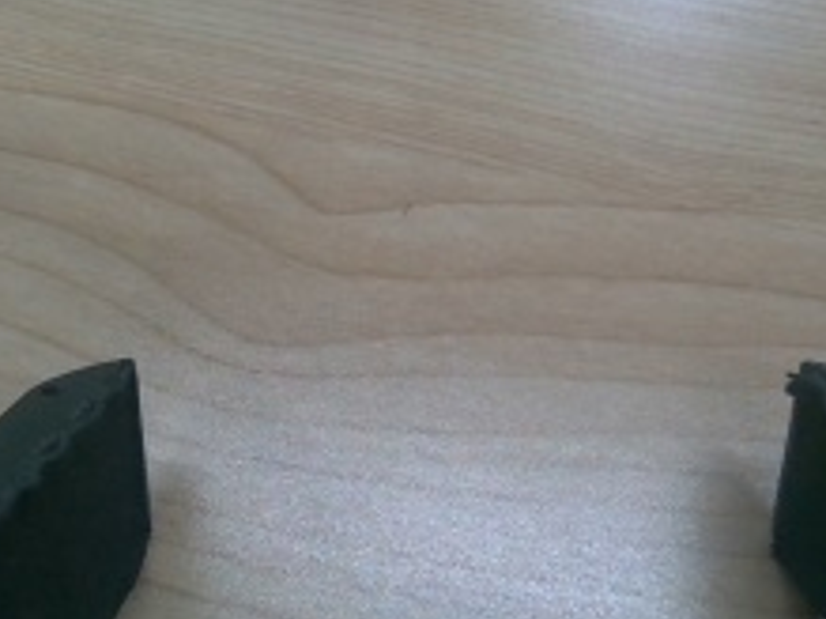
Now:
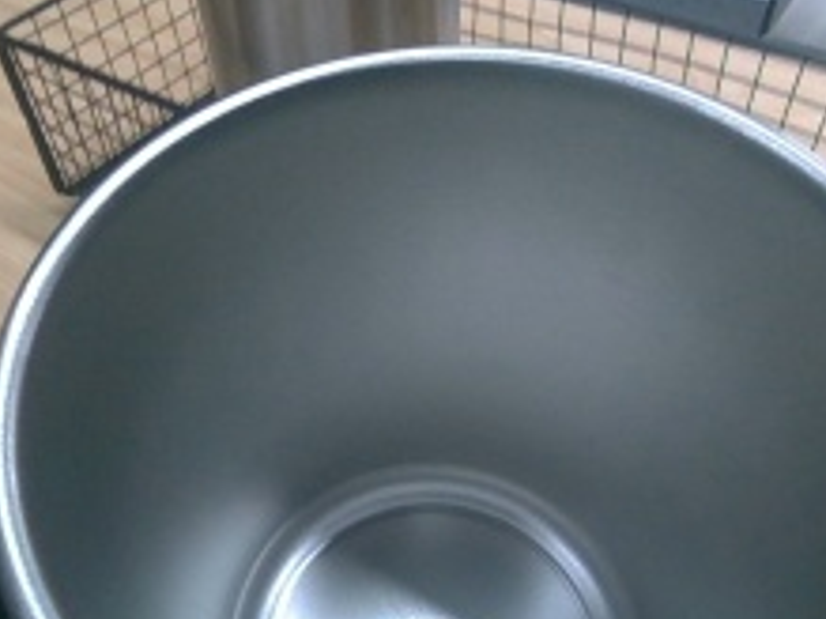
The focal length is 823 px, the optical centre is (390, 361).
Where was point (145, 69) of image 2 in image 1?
out of view
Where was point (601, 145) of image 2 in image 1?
out of view
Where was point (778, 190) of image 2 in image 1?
out of view
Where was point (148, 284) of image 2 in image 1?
out of view
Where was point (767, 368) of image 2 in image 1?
out of view
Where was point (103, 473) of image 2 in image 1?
out of view
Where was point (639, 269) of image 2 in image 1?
out of view
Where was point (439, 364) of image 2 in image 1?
out of view
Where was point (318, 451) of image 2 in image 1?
out of view
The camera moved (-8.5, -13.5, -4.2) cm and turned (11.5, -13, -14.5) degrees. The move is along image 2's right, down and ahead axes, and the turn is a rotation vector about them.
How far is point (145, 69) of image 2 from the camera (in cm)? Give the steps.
Same point in image 1: out of view, so can't triangulate
Estimated depth ≈ 43.7 cm
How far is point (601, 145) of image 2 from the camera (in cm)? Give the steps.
Same point in image 1: out of view, so can't triangulate
Estimated depth ≈ 9.1 cm
